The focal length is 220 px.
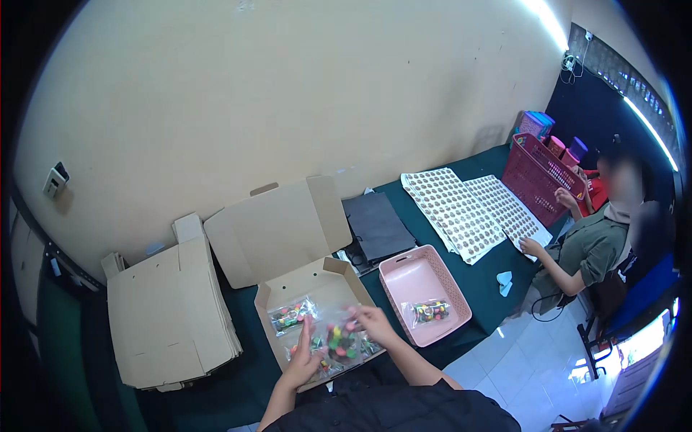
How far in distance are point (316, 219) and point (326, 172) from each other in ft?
0.57

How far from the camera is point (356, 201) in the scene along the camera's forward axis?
0.94 metres

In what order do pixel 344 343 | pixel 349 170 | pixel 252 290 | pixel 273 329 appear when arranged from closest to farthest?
pixel 344 343 < pixel 273 329 < pixel 252 290 < pixel 349 170

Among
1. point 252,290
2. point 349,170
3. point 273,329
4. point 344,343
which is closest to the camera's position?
point 344,343

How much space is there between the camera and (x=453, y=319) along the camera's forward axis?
657mm

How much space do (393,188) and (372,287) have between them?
19.17 inches

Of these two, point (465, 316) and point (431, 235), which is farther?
point (431, 235)

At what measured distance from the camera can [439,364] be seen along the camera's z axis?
72.1 cm

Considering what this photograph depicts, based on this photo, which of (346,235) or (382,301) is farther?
(346,235)

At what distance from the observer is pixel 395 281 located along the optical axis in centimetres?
75.8

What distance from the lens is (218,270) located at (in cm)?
66.0

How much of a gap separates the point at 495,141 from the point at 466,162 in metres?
0.45

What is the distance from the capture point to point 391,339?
41.2cm

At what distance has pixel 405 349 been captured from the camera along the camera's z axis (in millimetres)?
393

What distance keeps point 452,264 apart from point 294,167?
688 mm

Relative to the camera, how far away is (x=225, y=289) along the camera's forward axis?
0.67 meters

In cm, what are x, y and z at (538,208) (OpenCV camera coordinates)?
(112.3, -6.7, 95.7)

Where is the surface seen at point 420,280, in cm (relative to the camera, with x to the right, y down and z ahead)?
(26.1, 22.6, 76.3)

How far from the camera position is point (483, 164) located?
127.0 cm

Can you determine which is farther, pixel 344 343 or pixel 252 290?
pixel 252 290

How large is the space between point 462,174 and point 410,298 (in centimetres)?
83.5

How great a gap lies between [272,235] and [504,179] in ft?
4.36

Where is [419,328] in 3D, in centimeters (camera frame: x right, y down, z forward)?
(22.8, 35.8, 63.8)
